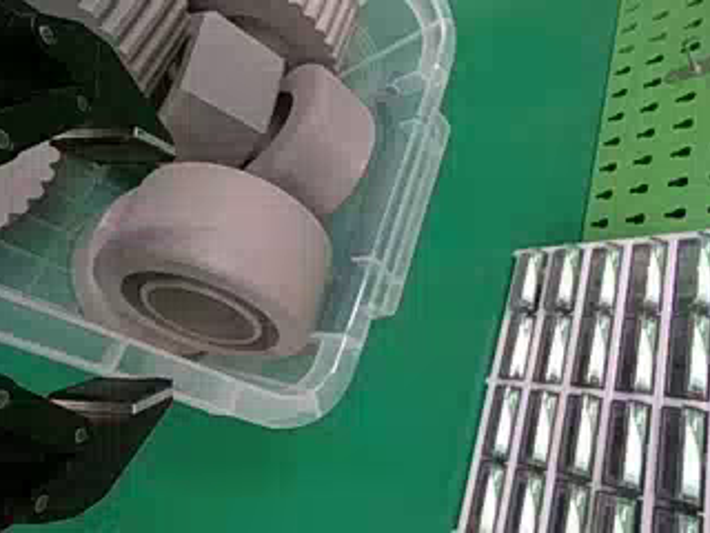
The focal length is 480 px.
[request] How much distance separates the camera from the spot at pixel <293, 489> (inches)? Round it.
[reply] 14 in
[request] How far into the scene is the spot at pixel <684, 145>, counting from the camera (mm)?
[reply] 643 mm
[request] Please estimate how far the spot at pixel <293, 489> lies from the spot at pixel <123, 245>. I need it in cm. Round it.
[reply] 25 cm
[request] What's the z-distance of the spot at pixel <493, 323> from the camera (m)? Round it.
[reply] 0.55 m
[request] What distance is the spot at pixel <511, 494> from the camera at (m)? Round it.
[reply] 0.45 m
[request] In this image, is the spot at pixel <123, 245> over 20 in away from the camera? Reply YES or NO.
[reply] NO
